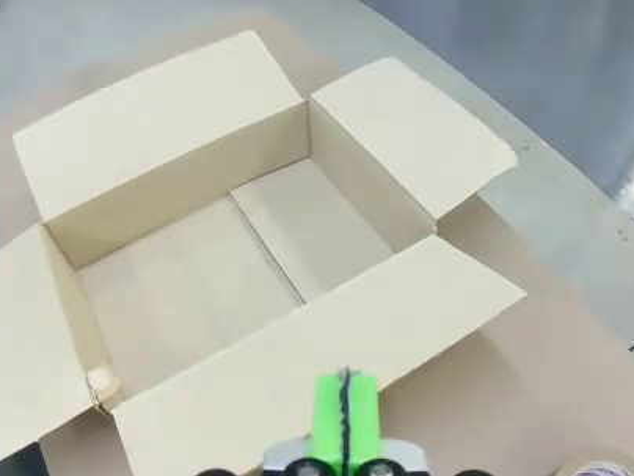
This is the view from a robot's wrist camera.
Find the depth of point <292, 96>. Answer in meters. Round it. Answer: approx. 0.7 m
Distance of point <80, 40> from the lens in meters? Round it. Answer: approx. 2.6 m
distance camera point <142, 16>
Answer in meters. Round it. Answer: approx. 2.7 m
